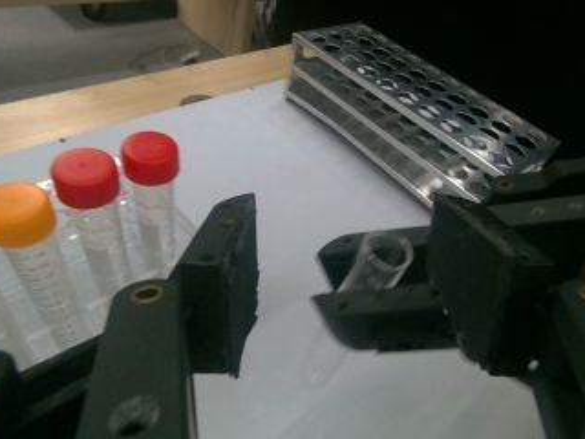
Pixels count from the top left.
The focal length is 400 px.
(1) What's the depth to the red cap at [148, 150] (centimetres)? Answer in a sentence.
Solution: The z-distance from the camera to the red cap at [148, 150] is 14.8 cm.
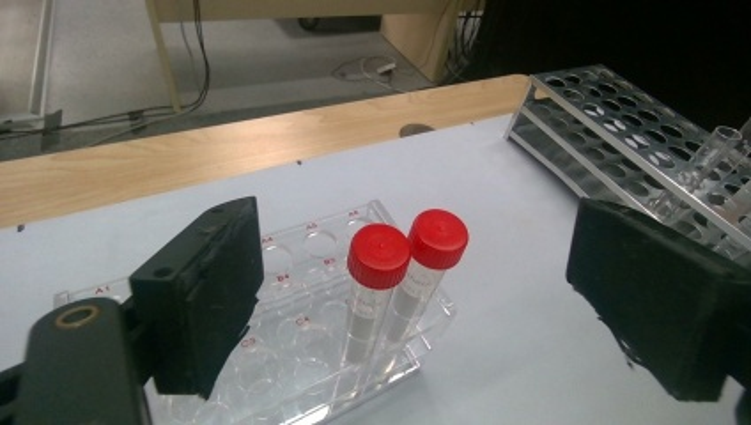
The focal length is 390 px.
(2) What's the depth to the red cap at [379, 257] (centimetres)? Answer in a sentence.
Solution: The z-distance from the camera to the red cap at [379, 257] is 12.6 cm.
